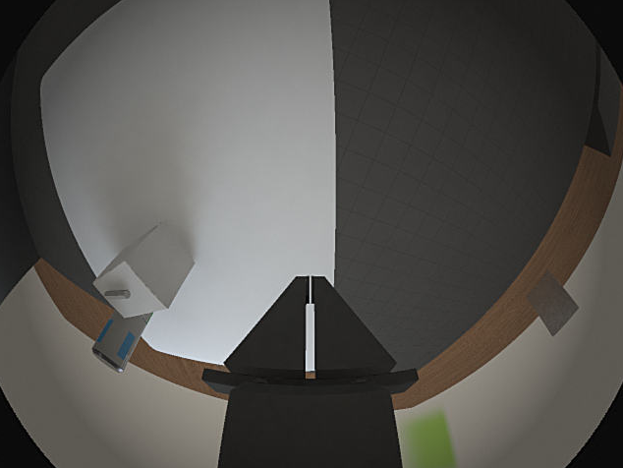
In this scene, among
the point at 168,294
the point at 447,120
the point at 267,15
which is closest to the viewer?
the point at 267,15

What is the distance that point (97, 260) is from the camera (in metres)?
0.23

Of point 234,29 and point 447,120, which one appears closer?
point 234,29

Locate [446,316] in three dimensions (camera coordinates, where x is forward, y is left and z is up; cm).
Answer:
(28.7, -22.2, -13.4)

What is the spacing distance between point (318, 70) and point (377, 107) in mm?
54

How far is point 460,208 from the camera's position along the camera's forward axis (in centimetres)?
18.9

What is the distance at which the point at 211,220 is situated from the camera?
19.6 centimetres

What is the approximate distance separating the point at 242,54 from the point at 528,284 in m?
2.87

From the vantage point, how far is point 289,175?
0.572 feet

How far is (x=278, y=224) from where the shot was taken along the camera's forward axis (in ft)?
0.65

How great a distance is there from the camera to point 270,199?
0.18 metres

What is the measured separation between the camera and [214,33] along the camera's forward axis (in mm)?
106

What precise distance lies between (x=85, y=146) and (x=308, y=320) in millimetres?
372

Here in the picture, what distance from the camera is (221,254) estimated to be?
0.22 meters

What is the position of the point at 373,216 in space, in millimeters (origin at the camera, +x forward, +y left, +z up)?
(195, -58, 16)

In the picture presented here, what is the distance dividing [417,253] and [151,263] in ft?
0.89

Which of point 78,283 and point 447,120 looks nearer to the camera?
point 447,120
